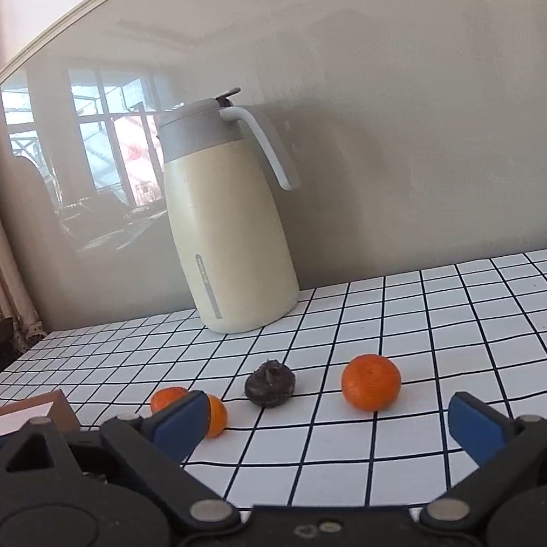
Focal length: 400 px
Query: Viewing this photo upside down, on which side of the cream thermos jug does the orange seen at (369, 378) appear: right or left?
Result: Left
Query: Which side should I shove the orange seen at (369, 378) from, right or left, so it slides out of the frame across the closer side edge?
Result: Left
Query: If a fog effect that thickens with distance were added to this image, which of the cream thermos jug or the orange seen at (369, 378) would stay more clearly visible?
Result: The orange
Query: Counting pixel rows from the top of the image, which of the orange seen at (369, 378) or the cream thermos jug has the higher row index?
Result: The orange
